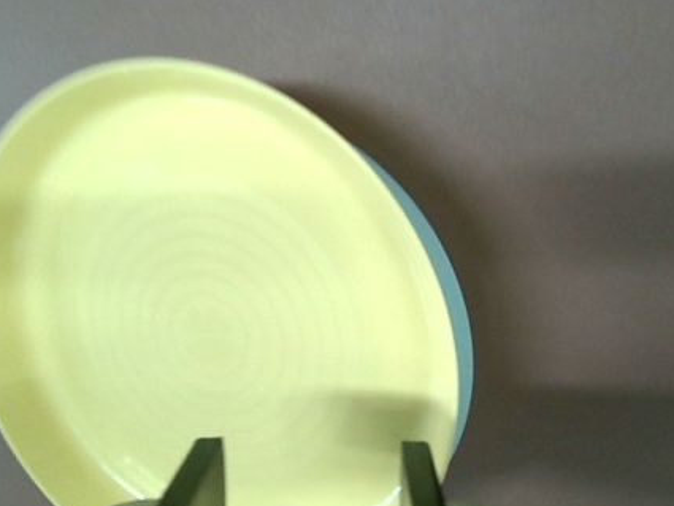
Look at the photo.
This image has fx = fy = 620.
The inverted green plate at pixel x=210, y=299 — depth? Roughly 21.4 cm from the viewpoint.
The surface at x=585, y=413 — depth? Roughly 19.4 cm from the viewpoint.
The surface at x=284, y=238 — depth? Roughly 19.7 cm from the viewpoint.
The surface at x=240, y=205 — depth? Roughly 19.9 cm from the viewpoint.
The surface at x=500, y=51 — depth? Roughly 17.8 cm from the viewpoint.
